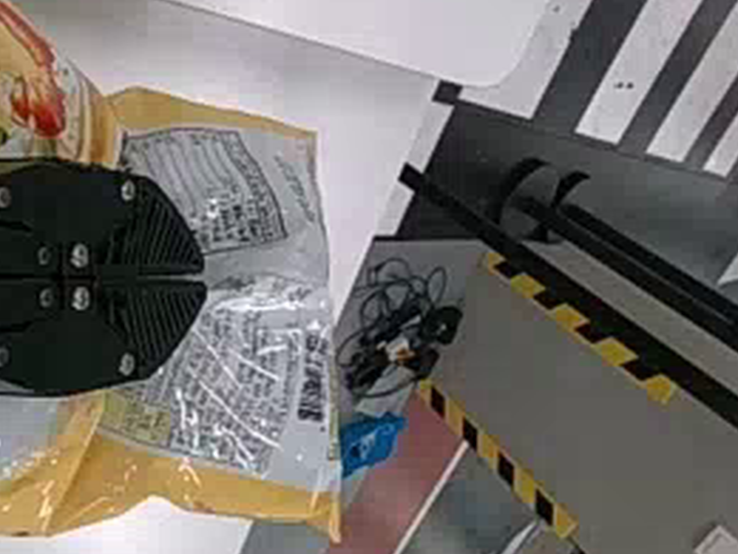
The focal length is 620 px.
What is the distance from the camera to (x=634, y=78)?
2244 millimetres

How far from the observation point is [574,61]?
191.9 centimetres

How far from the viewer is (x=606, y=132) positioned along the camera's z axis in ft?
7.735

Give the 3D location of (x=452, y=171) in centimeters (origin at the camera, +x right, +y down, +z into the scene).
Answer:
(25.2, -31.5, 184.2)

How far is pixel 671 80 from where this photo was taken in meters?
2.462

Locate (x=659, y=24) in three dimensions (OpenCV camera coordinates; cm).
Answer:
(103.4, -89.9, 213.0)

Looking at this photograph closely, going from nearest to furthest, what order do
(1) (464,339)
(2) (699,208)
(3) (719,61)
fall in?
(1) (464,339), (3) (719,61), (2) (699,208)

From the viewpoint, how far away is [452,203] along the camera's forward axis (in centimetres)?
146.8

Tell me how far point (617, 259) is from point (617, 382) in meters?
0.398

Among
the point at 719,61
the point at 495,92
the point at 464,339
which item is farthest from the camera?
the point at 719,61

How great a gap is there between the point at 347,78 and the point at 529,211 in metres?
1.862

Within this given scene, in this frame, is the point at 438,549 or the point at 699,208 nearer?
the point at 699,208

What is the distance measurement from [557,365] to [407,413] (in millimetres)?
796

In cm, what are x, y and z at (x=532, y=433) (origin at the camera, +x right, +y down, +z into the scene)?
(57.9, 55.4, 216.2)

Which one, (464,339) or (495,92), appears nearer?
(495,92)

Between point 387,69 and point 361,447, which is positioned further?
point 361,447

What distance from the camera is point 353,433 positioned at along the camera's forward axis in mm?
2321

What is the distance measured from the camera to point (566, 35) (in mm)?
1812

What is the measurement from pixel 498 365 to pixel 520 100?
3.104 ft

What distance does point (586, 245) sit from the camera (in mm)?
2029

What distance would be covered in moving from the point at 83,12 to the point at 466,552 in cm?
572.8

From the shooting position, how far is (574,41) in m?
1.848

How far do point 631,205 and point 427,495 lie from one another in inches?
77.90
